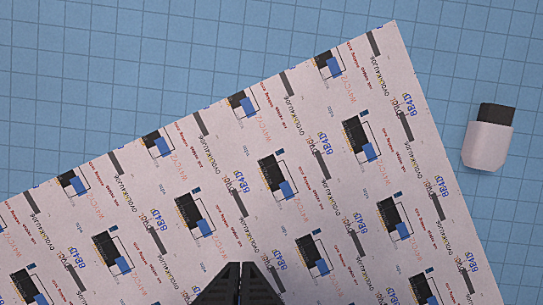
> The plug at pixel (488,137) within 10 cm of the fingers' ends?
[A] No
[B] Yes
A
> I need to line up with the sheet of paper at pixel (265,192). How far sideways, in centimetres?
1.2 cm to the right
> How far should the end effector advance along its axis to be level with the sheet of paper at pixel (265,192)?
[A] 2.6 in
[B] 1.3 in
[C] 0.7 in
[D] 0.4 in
A
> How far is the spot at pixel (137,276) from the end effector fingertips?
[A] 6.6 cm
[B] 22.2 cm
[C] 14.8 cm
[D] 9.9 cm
D
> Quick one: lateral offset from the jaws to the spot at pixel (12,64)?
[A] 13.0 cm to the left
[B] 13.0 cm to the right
A
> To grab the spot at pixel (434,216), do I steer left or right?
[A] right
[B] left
A
